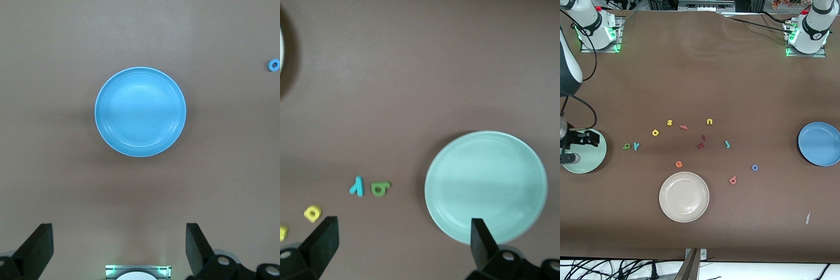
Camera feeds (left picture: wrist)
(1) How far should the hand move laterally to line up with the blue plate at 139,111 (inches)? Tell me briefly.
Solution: 0.9 inches right, approximately.
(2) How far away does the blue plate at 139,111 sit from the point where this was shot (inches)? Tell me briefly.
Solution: 19.8 inches, roughly.
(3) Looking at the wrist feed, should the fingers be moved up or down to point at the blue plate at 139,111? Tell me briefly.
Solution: In the picture, up.
